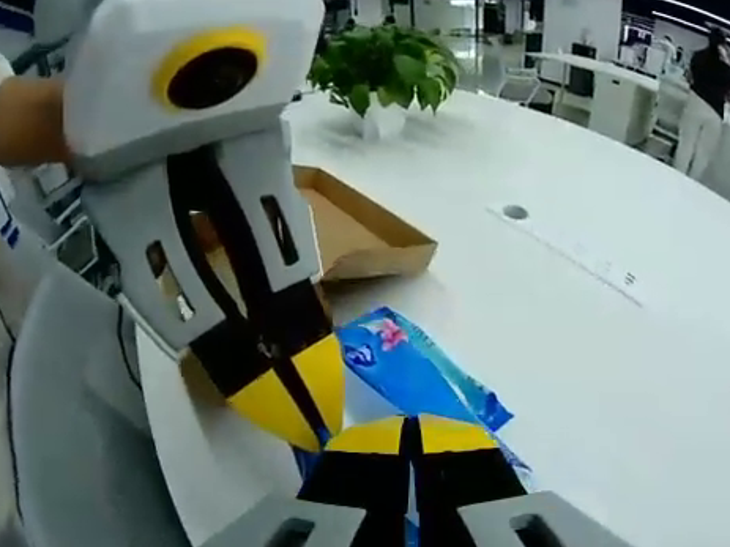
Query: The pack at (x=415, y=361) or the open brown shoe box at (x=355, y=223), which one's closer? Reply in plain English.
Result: For the open brown shoe box at (x=355, y=223) versus the pack at (x=415, y=361), closer to the camera is the pack.
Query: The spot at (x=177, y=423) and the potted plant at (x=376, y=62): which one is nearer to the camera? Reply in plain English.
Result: Looking at the spot at (x=177, y=423) and the potted plant at (x=376, y=62), the camera sits closer to the spot at (x=177, y=423).
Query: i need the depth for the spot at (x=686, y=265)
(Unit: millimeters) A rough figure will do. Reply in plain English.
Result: The spot at (x=686, y=265) appears at a camera distance of 341 mm.
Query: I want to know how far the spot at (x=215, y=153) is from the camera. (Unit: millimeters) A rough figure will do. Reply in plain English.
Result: The range from the camera to the spot at (x=215, y=153) is 101 mm.
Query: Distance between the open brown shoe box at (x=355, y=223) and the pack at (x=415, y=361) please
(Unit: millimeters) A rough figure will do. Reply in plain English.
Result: The direct distance between the open brown shoe box at (x=355, y=223) and the pack at (x=415, y=361) works out to 346 mm.
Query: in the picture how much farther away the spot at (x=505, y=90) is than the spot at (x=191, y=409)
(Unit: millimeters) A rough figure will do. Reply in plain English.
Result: The extra depth of the spot at (x=505, y=90) over the spot at (x=191, y=409) is 2016 mm.
